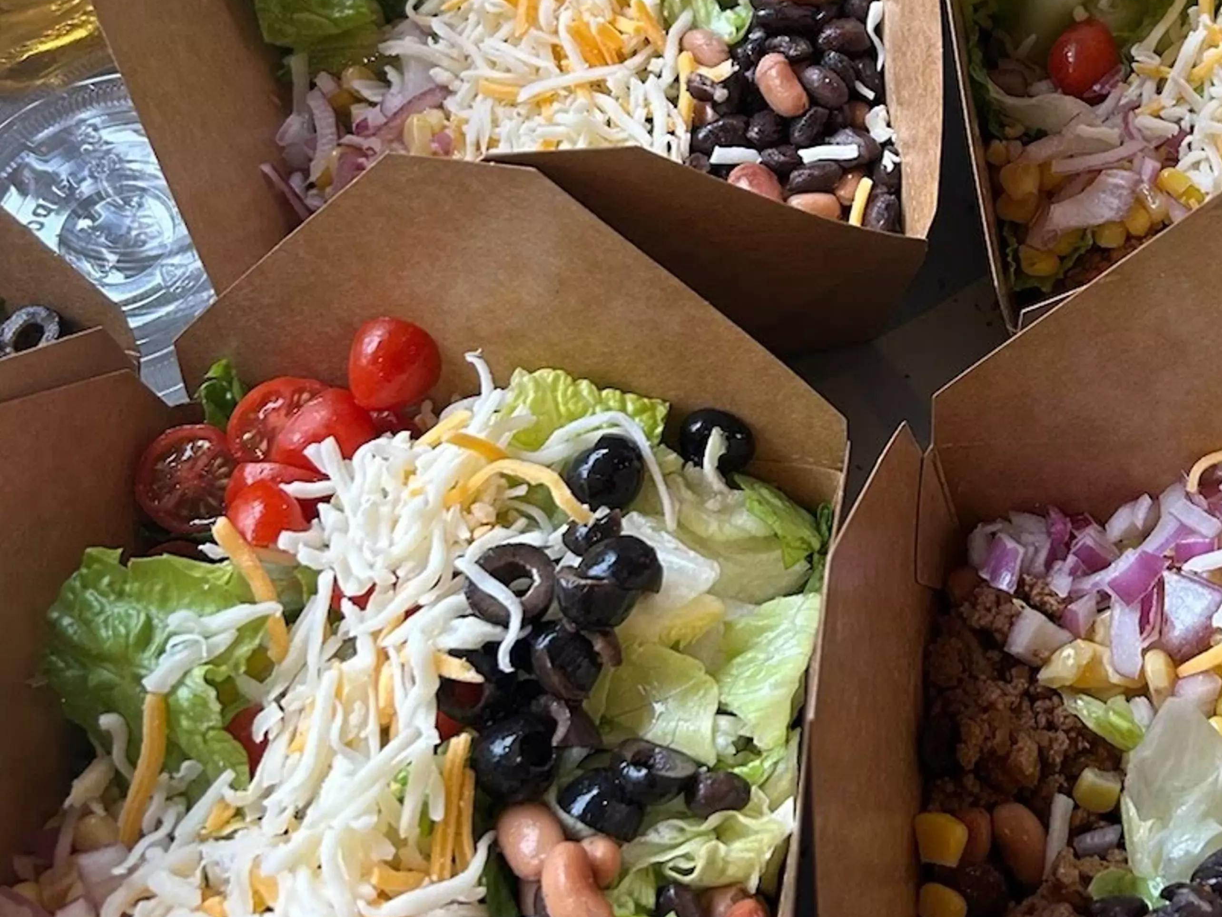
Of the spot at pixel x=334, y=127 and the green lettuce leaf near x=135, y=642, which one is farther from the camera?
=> The spot at pixel x=334, y=127
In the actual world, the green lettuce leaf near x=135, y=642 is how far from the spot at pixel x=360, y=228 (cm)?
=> 9.3 centimetres
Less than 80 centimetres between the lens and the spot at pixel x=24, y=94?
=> Yes
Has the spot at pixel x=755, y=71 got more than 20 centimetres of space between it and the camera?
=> Yes
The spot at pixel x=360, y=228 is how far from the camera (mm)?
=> 489 millimetres
